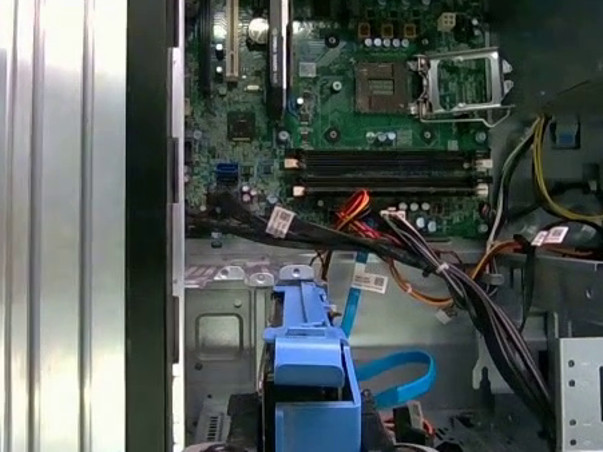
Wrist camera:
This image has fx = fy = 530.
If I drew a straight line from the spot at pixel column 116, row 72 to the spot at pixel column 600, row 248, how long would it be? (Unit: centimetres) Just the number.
39.0
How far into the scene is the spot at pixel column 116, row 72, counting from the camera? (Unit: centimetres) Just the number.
41.1
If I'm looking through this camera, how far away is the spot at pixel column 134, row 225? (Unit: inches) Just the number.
9.6
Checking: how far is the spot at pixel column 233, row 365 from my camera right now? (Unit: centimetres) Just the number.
41.7
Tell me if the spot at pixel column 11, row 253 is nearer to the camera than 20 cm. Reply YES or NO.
NO.
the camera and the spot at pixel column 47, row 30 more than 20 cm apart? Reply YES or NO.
YES.
